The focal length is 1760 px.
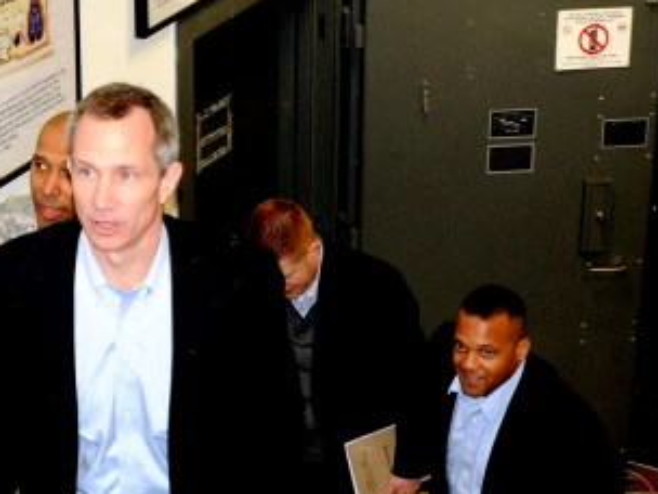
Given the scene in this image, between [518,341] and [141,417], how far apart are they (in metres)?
1.68

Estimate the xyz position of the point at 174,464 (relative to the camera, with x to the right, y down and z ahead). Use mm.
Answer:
(-312, 439, 3561)

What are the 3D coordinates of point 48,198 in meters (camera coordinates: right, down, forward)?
(-0.71, -0.12, 4.44)

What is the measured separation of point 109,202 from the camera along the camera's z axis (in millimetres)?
3391

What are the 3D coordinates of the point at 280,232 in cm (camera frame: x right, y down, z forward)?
(-14, -4, 503)

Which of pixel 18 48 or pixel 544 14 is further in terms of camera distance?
pixel 544 14

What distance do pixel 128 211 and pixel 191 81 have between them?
2.73 meters

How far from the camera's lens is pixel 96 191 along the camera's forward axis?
3.41 m

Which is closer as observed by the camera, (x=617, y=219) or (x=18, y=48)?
(x=18, y=48)

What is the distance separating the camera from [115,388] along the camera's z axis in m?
3.59

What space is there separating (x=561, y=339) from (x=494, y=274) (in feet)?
1.27

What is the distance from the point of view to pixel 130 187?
134 inches

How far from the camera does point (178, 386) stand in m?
3.53

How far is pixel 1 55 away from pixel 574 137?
304cm

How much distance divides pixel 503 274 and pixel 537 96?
0.73m

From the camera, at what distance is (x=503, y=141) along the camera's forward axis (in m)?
7.15

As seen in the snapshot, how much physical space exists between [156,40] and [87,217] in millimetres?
2495

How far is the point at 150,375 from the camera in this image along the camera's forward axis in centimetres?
359

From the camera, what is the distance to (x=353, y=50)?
7.10m

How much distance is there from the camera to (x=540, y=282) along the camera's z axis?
7302 millimetres
